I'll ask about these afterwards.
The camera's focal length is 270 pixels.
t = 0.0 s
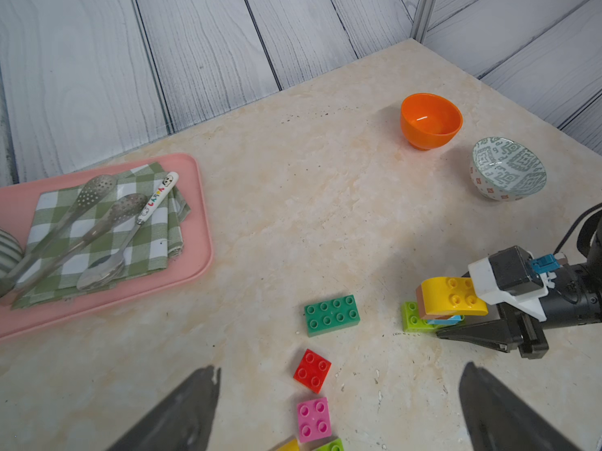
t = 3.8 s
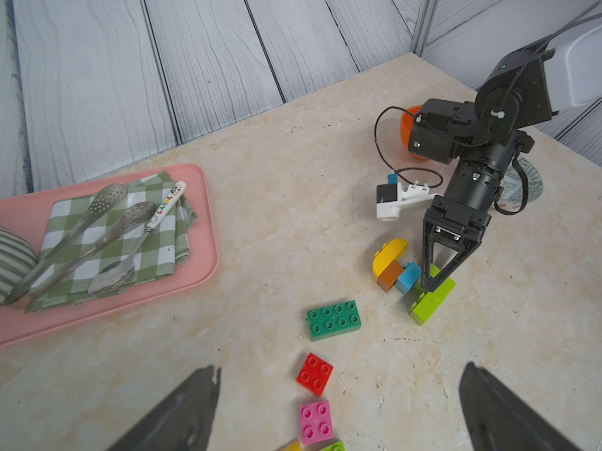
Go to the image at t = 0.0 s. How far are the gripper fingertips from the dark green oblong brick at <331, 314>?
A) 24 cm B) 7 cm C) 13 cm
A
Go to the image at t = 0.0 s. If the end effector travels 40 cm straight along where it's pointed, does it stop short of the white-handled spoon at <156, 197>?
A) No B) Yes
A
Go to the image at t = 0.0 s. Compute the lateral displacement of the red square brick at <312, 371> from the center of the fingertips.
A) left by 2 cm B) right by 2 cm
A
